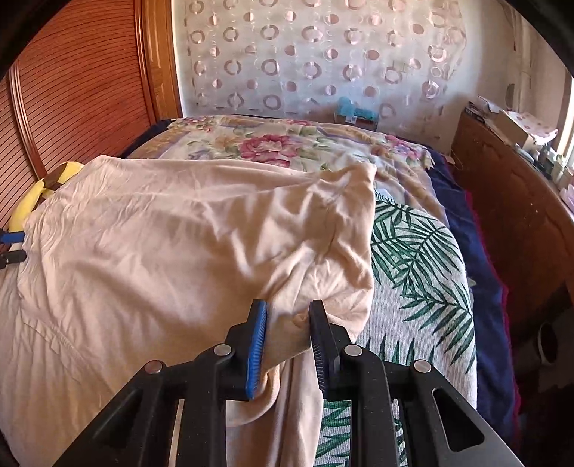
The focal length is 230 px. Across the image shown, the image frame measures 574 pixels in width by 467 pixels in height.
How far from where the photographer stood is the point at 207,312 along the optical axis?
14.1cm

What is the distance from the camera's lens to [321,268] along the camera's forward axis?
14.8cm

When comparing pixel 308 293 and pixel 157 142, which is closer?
pixel 308 293

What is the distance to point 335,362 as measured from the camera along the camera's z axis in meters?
0.071

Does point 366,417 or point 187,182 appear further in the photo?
point 187,182

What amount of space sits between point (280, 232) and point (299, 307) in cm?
6.6

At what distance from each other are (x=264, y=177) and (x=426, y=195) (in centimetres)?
75.0

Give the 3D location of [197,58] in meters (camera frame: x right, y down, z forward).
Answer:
(-0.747, -1.489, 1.434)

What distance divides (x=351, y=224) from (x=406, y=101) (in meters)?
1.783

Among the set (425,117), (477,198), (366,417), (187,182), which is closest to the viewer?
(366,417)

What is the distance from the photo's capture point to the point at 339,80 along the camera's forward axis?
1.433 m

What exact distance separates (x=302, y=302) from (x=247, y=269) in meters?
0.049

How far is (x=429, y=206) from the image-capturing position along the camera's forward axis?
2.279ft

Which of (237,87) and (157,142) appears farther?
(237,87)

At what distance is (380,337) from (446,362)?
5.8 cm

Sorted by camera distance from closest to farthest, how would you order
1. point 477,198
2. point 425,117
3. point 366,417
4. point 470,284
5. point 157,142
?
point 366,417, point 470,284, point 157,142, point 477,198, point 425,117

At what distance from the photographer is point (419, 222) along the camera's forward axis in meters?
0.216

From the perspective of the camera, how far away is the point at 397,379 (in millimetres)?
62

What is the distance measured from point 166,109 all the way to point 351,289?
219.3 cm

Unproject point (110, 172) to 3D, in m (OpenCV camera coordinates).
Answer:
(-0.282, -0.103, 0.283)

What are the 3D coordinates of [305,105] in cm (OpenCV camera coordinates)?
(14.7, -101.7, 163.2)

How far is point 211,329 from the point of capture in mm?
132

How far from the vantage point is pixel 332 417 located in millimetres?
102
